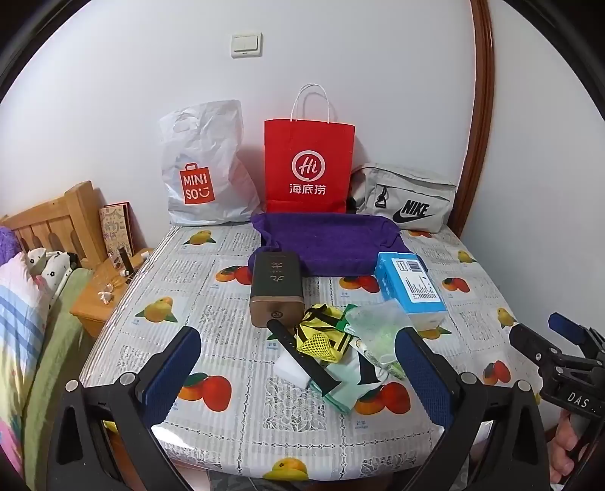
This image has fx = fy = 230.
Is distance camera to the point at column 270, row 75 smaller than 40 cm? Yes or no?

No.

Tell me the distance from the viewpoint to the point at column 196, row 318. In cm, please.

35.9 cm.

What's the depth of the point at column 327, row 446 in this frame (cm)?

21.5 cm.

